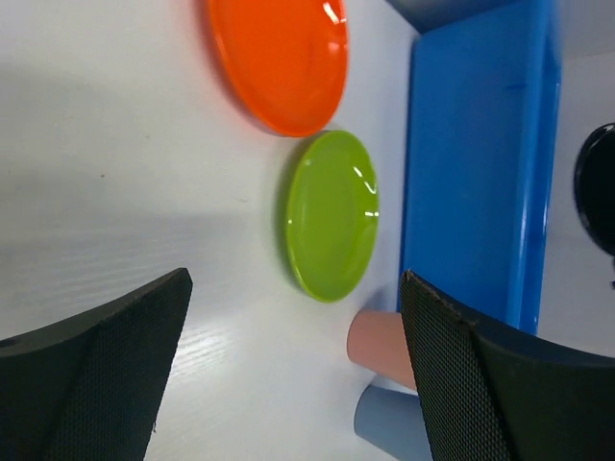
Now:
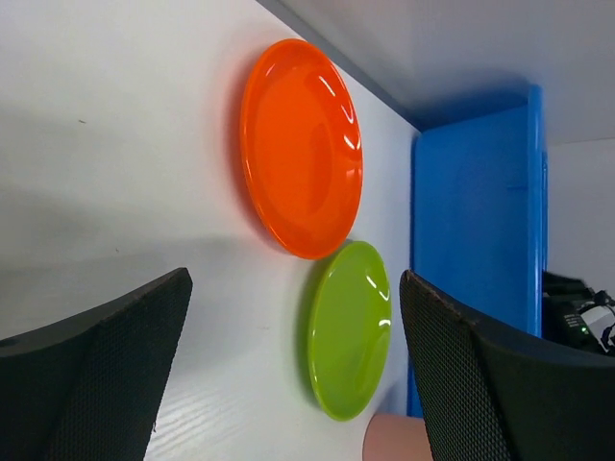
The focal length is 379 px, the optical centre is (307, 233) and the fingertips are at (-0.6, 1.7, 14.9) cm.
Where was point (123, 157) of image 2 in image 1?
out of view
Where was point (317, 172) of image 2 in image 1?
[298, 46]
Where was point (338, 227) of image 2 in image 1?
[321, 104]
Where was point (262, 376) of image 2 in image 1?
[240, 244]
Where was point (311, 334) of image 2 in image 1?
[288, 222]
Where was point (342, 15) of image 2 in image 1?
out of view
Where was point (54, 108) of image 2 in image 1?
out of view
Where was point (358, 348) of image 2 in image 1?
[343, 238]
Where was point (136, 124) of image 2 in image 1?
out of view
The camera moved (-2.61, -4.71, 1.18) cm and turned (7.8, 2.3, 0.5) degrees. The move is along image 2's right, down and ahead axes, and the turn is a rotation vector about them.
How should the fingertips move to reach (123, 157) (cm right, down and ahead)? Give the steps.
In image 1: out of view, so can't triangulate
Depth by eye ≈ 16.6 cm
Right of the camera = (x - centre x) * depth / focal length = (123 - 307) * 16.6 / 379 = -8.1 cm
Down from the camera = (y - centre y) * depth / focal length = (157 - 233) * 16.6 / 379 = -3.3 cm
From the fingertips = (right, down, depth) - fingertips = (-8.1, -3.3, 16.6) - (-0.6, 1.7, 14.9) = (-7.5, -5.0, 1.7) cm
Between the fingers? no
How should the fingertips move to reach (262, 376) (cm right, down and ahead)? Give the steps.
In image 1: (240, 244)
Lens distortion: small
With the camera's turn undone = (240, 244) rotated by (-7.8, -2.3, -0.5) degrees = (223, 297)
Shift in y = 297 - 376 = -79 px
Pixels from centre = 297 - 233 = 64 px
Depth = (focal length * move down - pixels from centre * move ahead) / shift = (379 * (-4.71) - 64 * 1.18) / (-79) = (-1785.09 - 75.52) / (-79) = -1860.61 / (-79) = 23.6 cm
Right of the camera = (x - centre x) * depth / focal length = (262 - 307) * 23.6 / 379 = -2.8 cm
Down from the camera = (y - centre y) * depth / focal length = (376 - 233) * 23.6 / 379 = 8.9 cm
From the fingertips = (right, down, depth) - fingertips = (-2.8, 8.9, 23.6) - (-0.6, 1.7, 14.9) = (-2.2, 7.2, 8.7) cm
Between the fingers? no
